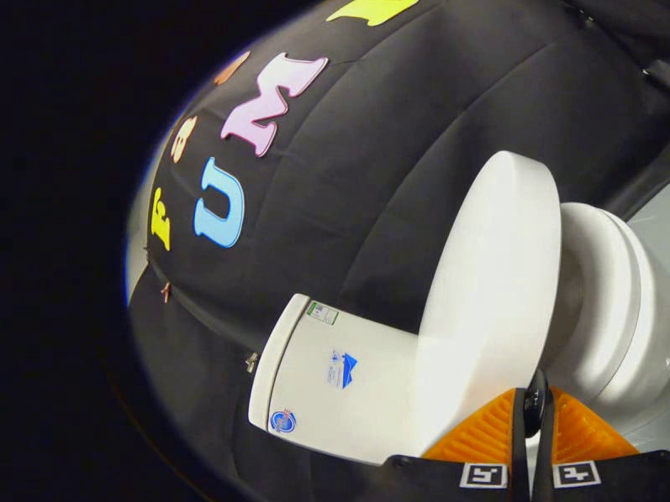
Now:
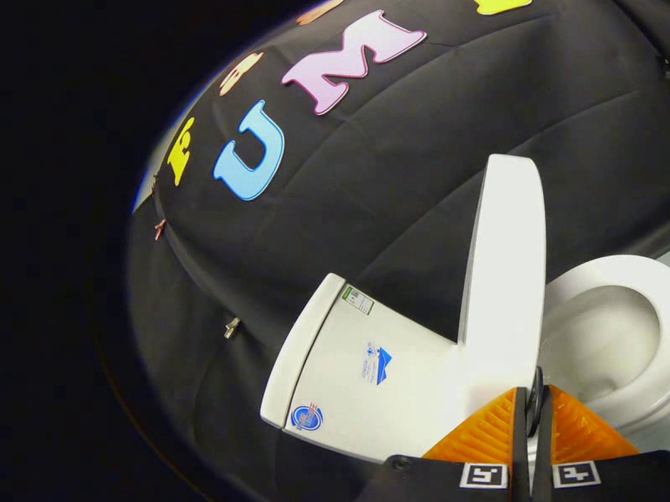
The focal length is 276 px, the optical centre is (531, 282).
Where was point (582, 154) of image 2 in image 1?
[515, 118]
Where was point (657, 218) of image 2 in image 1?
[632, 166]
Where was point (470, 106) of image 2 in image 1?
[386, 107]
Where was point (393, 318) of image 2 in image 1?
[357, 324]
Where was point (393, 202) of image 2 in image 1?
[347, 215]
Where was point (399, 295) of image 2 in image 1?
[383, 300]
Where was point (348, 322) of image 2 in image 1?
[313, 334]
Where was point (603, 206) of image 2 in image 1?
[558, 167]
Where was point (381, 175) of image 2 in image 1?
[329, 193]
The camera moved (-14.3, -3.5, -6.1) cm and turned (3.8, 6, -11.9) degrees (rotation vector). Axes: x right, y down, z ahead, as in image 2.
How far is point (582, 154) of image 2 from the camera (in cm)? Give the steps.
In image 1: (515, 118)
Lens distortion: too large to triangulate
Estimated depth ≈ 64.9 cm
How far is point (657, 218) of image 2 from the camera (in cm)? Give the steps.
In image 1: (632, 166)
Lens distortion: too large to triangulate
Estimated depth ≈ 82.8 cm
